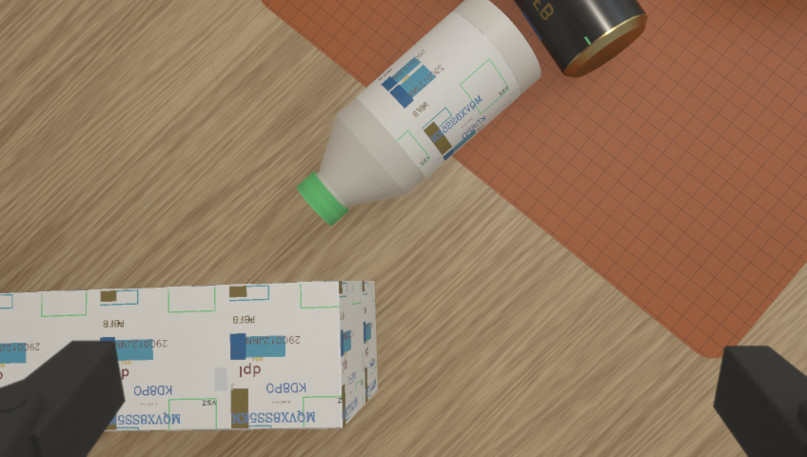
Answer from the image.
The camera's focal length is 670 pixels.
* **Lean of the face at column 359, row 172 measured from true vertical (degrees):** 53°
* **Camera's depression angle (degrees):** 82°
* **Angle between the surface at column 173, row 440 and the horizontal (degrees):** 0°
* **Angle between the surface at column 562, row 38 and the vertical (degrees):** 36°
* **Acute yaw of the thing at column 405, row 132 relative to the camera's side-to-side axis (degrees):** 41°
